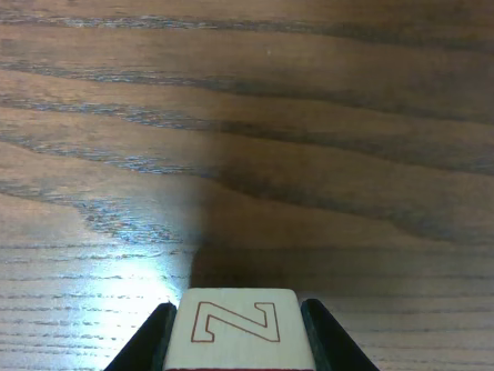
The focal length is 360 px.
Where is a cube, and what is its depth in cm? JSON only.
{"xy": [240, 356], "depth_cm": 7.0}
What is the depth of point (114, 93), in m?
0.103
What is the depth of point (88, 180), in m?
0.108
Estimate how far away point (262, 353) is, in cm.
7.0
